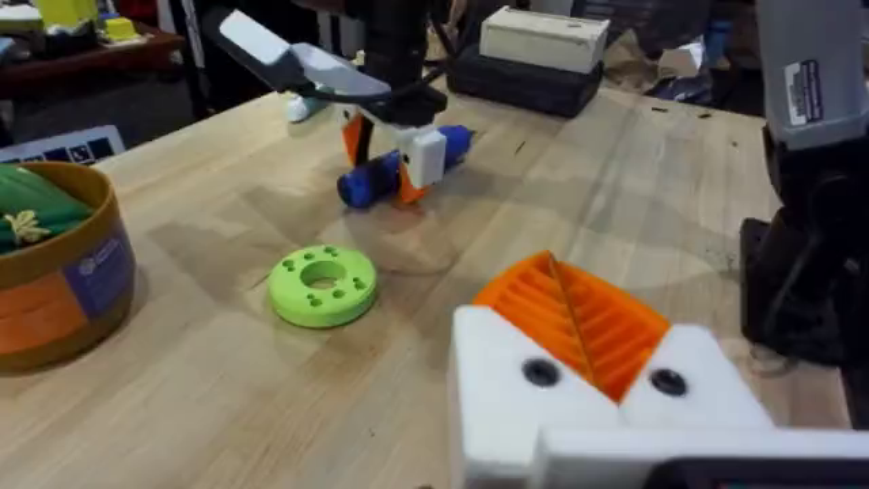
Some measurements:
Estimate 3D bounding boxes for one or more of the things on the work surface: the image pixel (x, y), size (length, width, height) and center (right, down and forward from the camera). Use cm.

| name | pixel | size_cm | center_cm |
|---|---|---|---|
| lime green disc | [318, 287] | [8.4, 8.1, 2.2] | [-9.1, 3.7, 40.9] |

